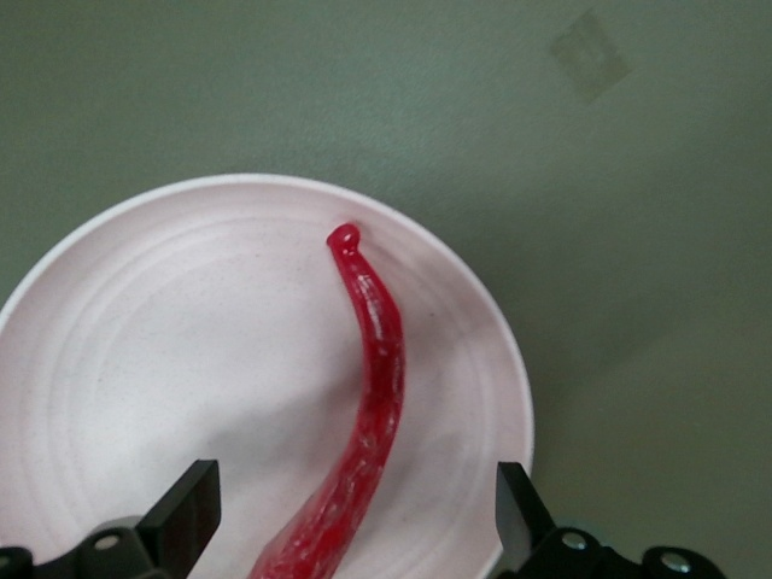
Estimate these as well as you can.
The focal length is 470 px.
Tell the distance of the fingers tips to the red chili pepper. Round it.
2 inches
